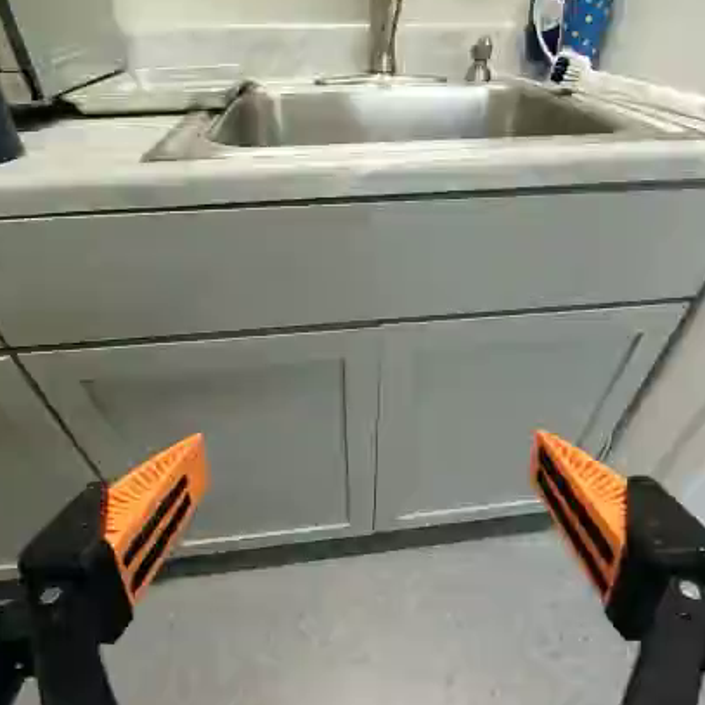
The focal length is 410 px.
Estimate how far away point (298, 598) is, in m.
0.94
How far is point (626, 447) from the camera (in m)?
0.79
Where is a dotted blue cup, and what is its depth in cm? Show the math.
Location: (589, 6)
Endpoints: (563, 19), (609, 28)
Span in the image = sqrt((609 - 563)^2 + (28 - 19)^2) = 47 px
True span: about 8.4 cm
Distance = focal length * true span / span in the image = 410 * 8.4 / 47 = 73.3 cm
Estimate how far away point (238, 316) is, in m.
0.51
